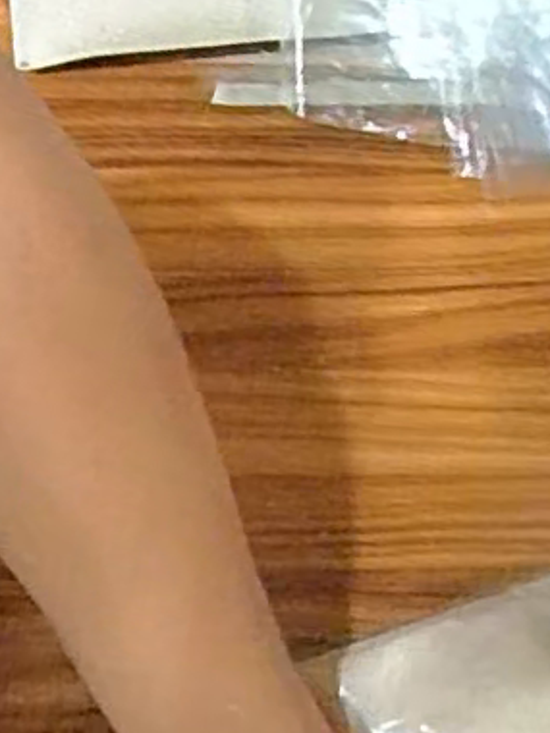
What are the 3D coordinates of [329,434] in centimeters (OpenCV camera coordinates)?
(2.2, 2.8, 48.2)

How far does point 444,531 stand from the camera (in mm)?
471

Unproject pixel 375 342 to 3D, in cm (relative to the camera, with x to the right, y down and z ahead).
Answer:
(4.3, -1.1, 49.4)

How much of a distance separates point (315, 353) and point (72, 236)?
0.23 m

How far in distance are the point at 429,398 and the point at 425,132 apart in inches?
4.97

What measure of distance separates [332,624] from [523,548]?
8.3 cm

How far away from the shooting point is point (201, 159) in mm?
521

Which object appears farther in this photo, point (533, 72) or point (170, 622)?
point (533, 72)

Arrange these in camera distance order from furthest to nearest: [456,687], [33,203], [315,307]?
[315,307] > [456,687] > [33,203]

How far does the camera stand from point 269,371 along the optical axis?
19.25 inches

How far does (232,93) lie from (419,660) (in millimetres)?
268

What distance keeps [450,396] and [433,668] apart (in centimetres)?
11.5

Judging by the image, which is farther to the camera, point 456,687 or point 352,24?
point 352,24

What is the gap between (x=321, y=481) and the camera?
477 mm

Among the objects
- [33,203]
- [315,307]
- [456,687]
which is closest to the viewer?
[33,203]

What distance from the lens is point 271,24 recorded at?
0.53 m

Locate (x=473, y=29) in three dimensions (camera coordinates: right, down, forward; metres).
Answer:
(0.092, -0.156, 0.526)

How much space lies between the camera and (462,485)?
0.48 m

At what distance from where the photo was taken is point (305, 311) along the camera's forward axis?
1.636ft

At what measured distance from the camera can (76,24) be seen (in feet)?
1.73

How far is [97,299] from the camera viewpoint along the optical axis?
0.946ft

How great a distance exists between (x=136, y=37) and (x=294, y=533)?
0.24m

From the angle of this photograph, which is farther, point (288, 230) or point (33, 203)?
point (288, 230)
